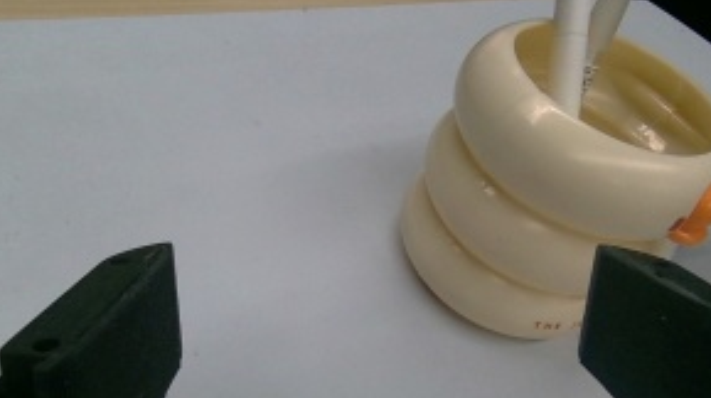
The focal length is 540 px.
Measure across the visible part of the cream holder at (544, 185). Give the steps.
Actual span ≈ 12.6 cm
Edge pixels: (509, 332), (632, 45)
Span in the image = √((632 - 509)² + (332 - 45)²) = 312 px
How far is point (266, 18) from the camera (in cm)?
35.2
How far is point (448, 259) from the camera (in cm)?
21.5
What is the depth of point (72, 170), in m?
0.236
